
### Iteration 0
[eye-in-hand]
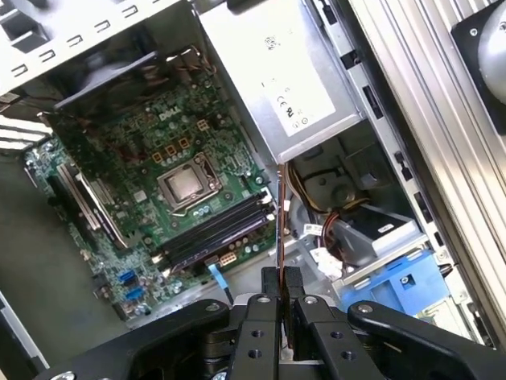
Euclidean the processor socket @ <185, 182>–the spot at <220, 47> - 7.3 inches.
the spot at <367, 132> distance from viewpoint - 10.4 inches.
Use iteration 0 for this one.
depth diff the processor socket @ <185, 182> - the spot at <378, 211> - 2.9 inches.

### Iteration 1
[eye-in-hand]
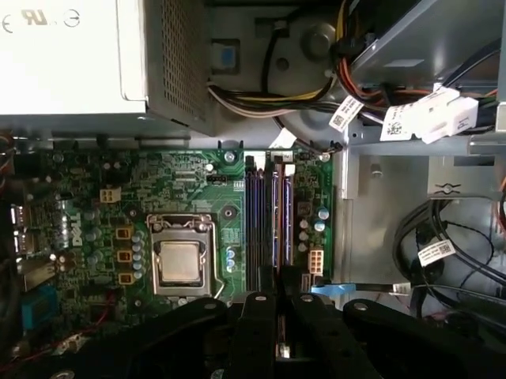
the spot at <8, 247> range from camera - 7.7 inches.
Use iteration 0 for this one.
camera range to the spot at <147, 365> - 3.4 inches.

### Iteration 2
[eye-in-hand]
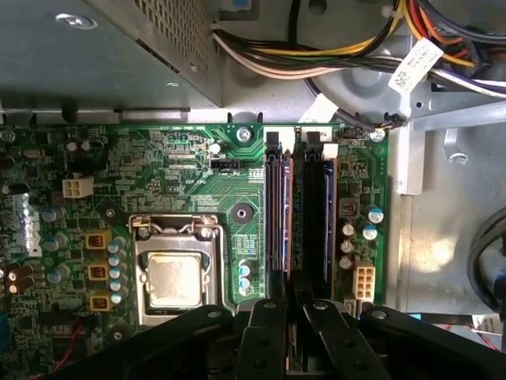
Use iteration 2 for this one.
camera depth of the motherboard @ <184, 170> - 7.5 inches.

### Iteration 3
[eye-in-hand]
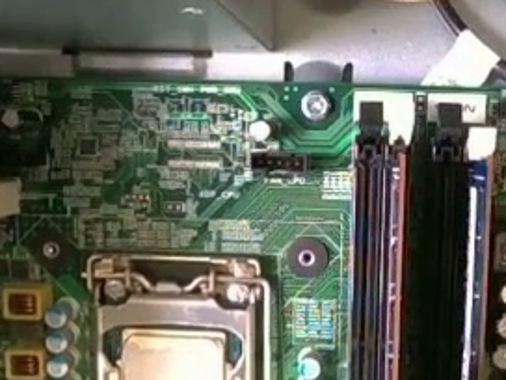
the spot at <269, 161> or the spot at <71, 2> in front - The spot at <71, 2>.
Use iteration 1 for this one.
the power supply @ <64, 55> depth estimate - 3.7 inches.
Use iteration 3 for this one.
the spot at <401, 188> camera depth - 7.5 inches.
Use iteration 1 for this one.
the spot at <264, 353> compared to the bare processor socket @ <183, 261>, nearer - The spot at <264, 353>.
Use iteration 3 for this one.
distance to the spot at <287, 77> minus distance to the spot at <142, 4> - 3.1 inches.
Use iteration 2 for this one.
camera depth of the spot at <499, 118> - 4.4 inches.
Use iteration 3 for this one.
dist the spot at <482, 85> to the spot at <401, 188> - 1.7 inches.
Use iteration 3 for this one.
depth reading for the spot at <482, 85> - 8.1 inches.
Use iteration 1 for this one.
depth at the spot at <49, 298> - 9.7 inches.
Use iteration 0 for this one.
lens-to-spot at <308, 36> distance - 9.6 inches.
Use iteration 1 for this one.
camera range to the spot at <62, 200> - 9.6 inches.
